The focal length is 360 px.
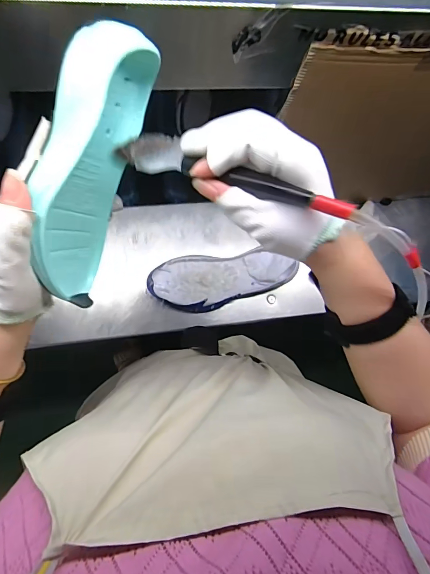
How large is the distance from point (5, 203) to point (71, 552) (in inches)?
8.00

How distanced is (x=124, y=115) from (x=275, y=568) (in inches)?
12.00

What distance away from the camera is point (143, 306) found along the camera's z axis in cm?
64.2

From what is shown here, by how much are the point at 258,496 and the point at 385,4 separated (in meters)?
0.369

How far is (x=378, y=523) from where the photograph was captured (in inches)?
7.89

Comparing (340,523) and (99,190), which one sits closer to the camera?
(340,523)

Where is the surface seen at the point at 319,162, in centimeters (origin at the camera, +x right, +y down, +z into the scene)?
(7.4, -8.7, 25.1)

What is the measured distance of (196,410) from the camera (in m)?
0.273

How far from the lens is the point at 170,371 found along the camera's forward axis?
0.360 m

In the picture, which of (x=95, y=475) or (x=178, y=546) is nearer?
(x=178, y=546)

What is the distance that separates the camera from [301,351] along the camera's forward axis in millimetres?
613

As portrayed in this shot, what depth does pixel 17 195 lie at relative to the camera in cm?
22.2

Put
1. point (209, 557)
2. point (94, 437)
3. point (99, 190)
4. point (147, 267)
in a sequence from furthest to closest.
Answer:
point (147, 267) → point (99, 190) → point (94, 437) → point (209, 557)

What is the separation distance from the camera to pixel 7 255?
0.228 meters

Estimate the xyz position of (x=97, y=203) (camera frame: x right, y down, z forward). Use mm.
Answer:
(-95, -68, 289)

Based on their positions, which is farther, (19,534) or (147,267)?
(147,267)

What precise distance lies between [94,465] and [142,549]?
0.059 m

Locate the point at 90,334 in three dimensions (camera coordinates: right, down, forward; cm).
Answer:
(-21.5, 8.2, 61.9)

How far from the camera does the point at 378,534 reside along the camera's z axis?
19.6cm

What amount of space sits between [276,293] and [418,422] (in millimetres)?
392

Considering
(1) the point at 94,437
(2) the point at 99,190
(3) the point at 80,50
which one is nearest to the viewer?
(3) the point at 80,50

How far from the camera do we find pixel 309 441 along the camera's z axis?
240mm

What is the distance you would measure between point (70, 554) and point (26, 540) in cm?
2.9
